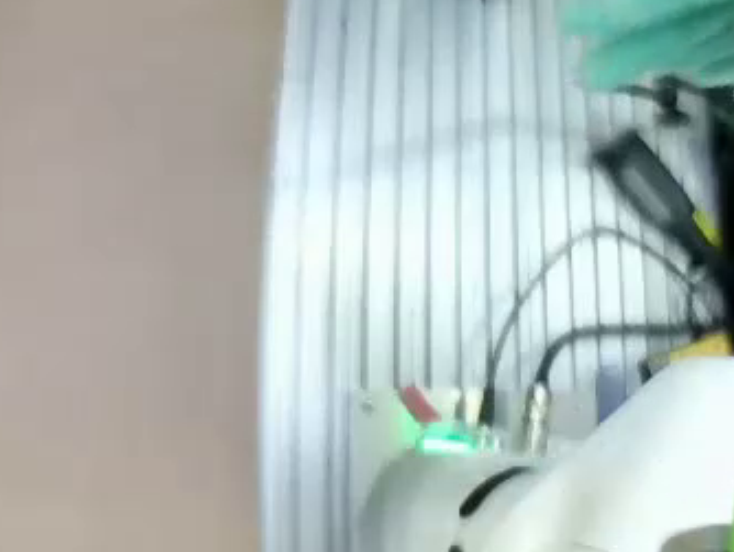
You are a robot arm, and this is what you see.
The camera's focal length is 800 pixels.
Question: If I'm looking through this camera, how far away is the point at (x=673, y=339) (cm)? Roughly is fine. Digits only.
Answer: 76

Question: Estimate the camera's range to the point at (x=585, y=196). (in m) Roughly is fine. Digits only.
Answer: 0.79

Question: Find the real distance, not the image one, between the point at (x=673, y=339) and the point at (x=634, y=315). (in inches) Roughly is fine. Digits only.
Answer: 2

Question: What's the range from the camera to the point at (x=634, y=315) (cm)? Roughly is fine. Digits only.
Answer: 75

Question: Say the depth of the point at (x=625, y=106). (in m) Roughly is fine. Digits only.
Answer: 0.87

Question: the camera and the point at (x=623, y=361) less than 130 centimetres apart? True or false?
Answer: True

